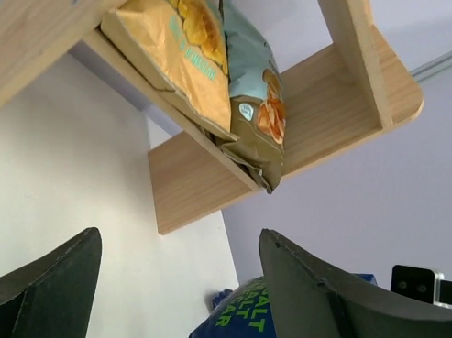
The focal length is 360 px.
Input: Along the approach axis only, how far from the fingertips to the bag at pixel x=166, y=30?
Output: 25 cm
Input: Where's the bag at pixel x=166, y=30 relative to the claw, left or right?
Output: left
